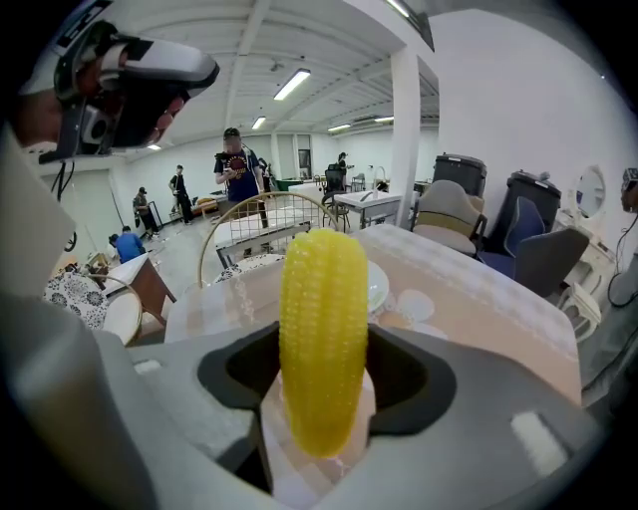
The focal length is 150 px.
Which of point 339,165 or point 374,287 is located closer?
point 374,287

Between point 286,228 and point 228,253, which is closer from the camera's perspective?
point 228,253

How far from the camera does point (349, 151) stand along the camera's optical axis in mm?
5404

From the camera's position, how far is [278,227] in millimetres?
1007

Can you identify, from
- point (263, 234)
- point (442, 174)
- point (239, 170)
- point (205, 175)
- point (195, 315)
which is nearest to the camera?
point (195, 315)

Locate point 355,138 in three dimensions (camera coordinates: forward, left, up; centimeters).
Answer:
(496.7, -127.7, 432.8)

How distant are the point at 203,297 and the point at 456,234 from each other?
134.0 cm

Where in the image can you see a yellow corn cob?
[322,339]

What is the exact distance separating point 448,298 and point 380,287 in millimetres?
126

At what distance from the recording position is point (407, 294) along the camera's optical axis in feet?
0.747

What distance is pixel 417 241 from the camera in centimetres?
37.6

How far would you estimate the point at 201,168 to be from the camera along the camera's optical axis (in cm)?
398.3

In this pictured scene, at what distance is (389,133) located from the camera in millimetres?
3971

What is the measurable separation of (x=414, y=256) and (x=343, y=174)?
155.53 inches

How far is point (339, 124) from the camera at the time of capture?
14.376 ft

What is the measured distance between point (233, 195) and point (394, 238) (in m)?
1.899

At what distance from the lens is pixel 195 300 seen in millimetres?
221

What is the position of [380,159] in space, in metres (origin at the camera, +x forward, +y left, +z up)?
(4.646, -2.045, 3.206)
